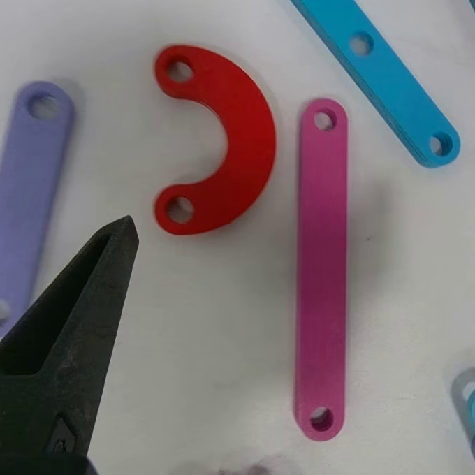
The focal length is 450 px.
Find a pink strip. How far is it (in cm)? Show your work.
Pixel: (320, 272)
Edge pixels: (318, 441), (325, 98)
Span in pixels = sqrt((325 - 318)^2 + (441 - 98)^2) = 343 px
True span ≈ 13.0 cm
Distance = focal length * true span / span in pixels = 450 * 13.0 / 343 = 17.1 cm
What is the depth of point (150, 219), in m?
0.165
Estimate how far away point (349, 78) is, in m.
0.182
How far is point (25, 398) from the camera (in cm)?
6.9
